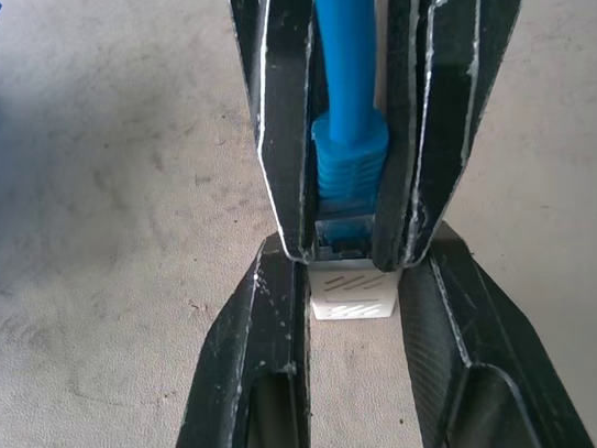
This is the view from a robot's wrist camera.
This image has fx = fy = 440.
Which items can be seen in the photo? The photo shows black gripper jaws, a blue cable with a connector, and a white block-like part.
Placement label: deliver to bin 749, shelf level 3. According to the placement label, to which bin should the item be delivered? The item should be delivered to bin 749.
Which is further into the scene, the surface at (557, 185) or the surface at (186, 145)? surface at (186, 145)
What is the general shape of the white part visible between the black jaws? Roughly rectangular and blocky.
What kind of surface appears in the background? The background is a grey, lightly textured surface with some dark marks.
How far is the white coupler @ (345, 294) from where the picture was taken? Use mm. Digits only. 99
